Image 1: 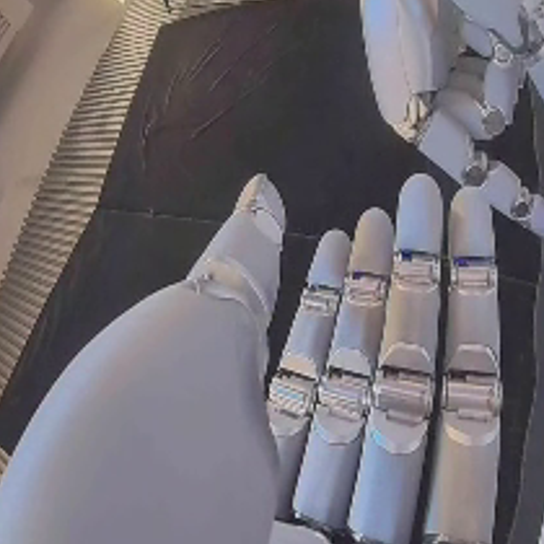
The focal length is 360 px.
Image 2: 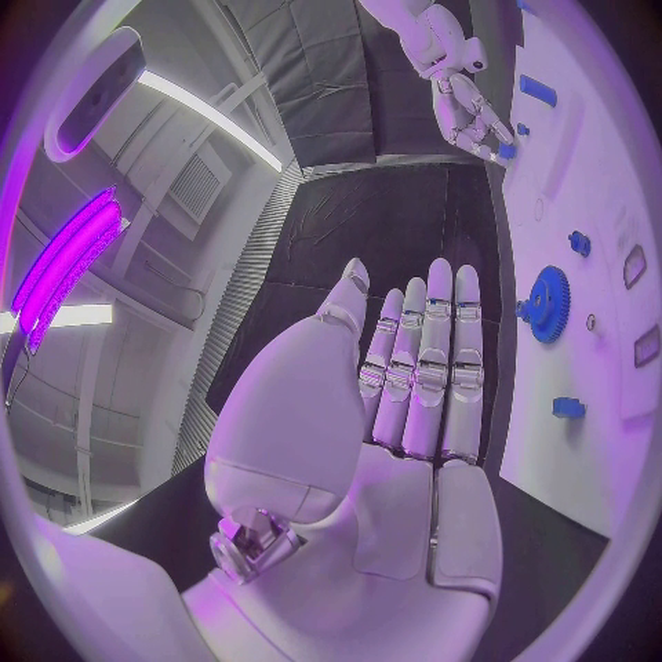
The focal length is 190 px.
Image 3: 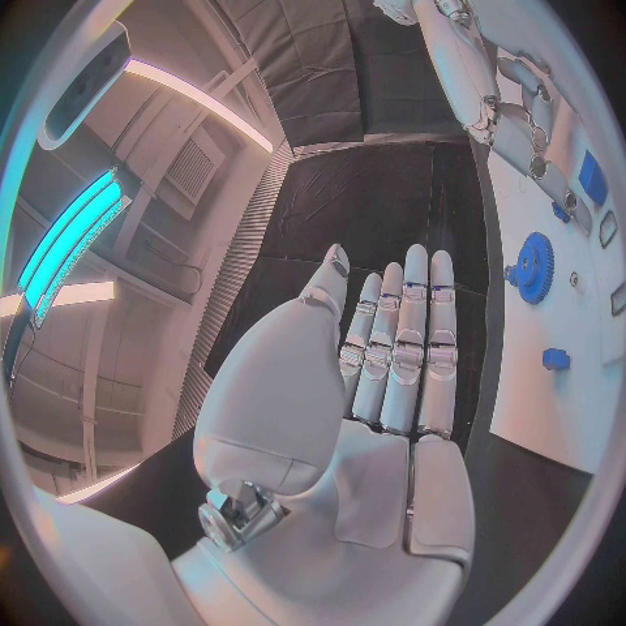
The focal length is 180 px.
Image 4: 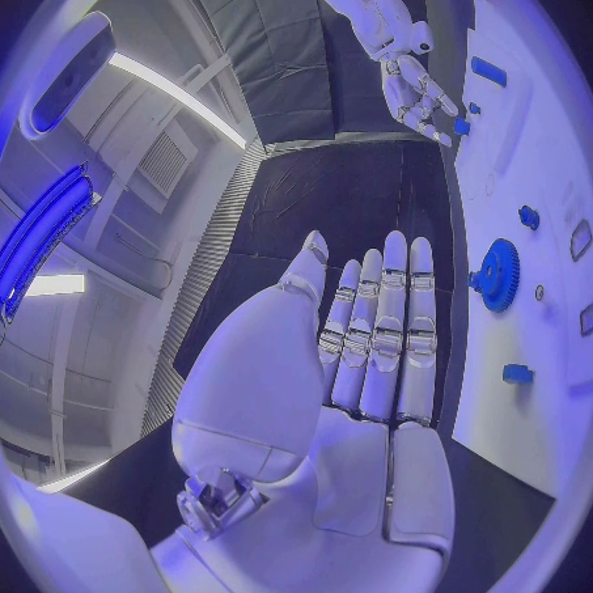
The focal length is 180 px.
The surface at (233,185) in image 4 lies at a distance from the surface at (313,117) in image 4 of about 81.8 centimeters.
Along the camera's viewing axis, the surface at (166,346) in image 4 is 123.2 centimeters out.
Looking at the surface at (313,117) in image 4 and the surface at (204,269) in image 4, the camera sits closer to the surface at (313,117) in image 4.
